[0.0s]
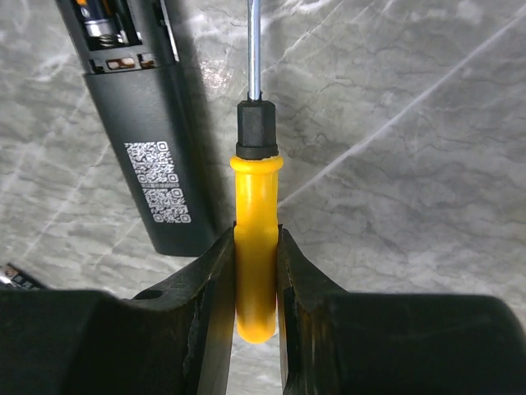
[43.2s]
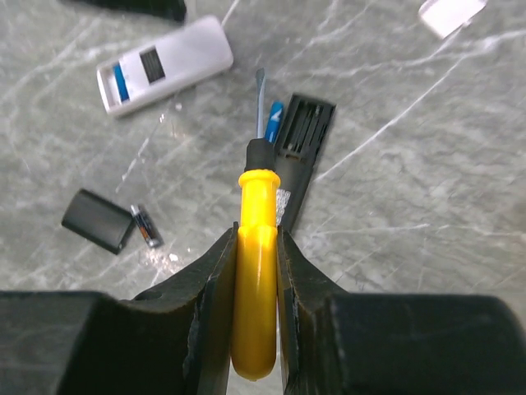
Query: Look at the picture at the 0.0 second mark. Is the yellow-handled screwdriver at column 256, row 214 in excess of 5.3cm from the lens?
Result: Yes.
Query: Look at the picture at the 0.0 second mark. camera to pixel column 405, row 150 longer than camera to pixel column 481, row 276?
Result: No.
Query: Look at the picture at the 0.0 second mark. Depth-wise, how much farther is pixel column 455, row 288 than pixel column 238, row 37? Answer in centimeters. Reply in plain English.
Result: My estimate is 5.2cm.
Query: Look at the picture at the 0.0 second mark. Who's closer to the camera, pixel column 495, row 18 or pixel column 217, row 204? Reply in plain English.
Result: That would be pixel column 495, row 18.
